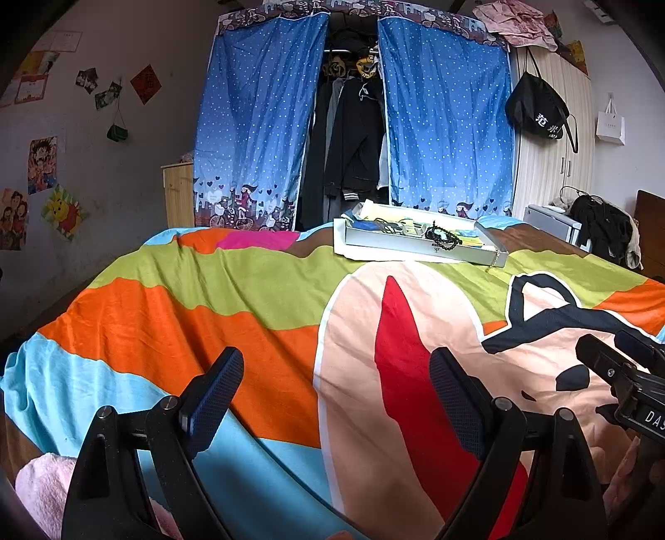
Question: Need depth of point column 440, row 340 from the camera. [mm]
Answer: Depth: 371 millimeters.

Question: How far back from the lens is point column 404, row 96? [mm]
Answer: It's roughly 889 millimeters from the lens.

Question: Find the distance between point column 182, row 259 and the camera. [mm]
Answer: Somewhere near 487 millimeters.

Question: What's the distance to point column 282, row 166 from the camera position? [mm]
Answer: Maybe 1060 millimeters.

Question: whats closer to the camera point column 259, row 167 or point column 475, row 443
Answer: I'd say point column 475, row 443.

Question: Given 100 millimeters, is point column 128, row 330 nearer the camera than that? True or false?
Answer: False.

